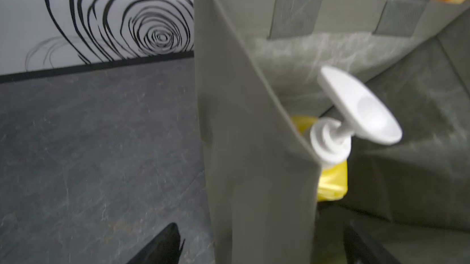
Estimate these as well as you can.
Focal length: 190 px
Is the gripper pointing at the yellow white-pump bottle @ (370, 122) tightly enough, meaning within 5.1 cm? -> no
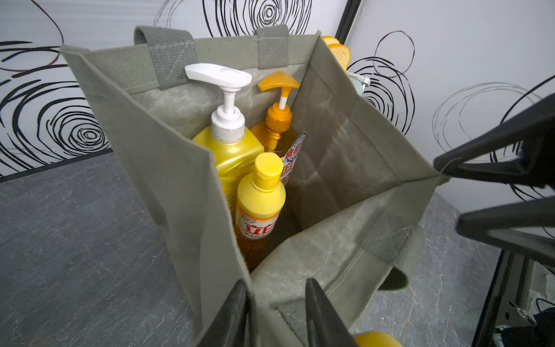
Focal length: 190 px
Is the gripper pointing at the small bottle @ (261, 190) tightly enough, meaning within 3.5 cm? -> yes
